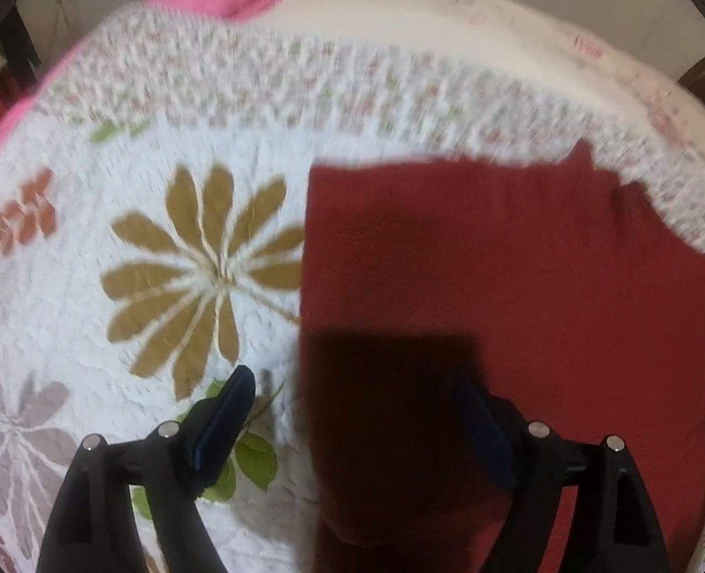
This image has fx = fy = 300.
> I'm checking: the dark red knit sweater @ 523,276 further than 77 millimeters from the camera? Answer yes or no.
yes
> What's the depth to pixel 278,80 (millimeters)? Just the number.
170
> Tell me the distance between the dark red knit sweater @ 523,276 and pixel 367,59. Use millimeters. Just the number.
197
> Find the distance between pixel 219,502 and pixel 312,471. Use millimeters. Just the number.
42
